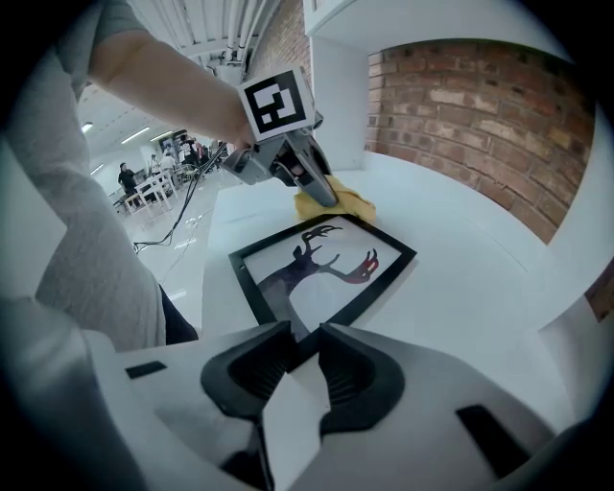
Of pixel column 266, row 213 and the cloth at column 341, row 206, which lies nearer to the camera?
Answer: the cloth at column 341, row 206
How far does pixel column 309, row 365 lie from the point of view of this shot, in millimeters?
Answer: 94 mm
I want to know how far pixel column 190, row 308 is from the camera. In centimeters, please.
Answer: 88.4 cm
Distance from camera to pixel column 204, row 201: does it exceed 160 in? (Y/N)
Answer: N
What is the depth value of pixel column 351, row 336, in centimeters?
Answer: 7.9 cm
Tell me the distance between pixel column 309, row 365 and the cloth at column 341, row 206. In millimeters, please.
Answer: 215 mm
